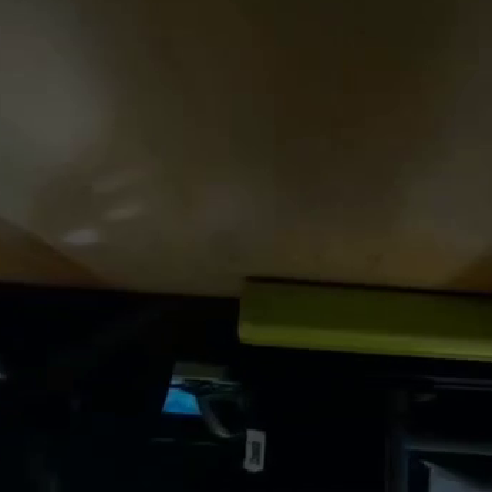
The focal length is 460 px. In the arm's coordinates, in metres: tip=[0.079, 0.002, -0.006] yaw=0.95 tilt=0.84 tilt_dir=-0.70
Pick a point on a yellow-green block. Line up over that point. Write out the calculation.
Yellow-green block: at (373, 322)
Spot straight below the gripper: (342, 320)
Offset right in the picture ≈ 0.007 m
Offset up in the picture ≈ 0.002 m
Picture right, in the arm's axes = (cos(yaw), sin(yaw)) = (cos(0.95), sin(0.95)) = (0.582, 0.813)
Picture up, in the arm's axes = (-sin(yaw), cos(yaw)) = (-0.813, 0.582)
Move = offset right * picture right + offset up * picture up = 0.007 * (0.582, 0.813) + 0.002 * (-0.813, 0.582) = (0.002, 0.007) m
New position = tip + move = (0.079, 0.002) + (0.002, 0.007) = (0.081, 0.009) m
Distance to move = sqrt(0.002^2 + 0.007^2) = 0.007 m
Lined up before moving (within 0.02 m)? 0.007 < 0.02, so yes
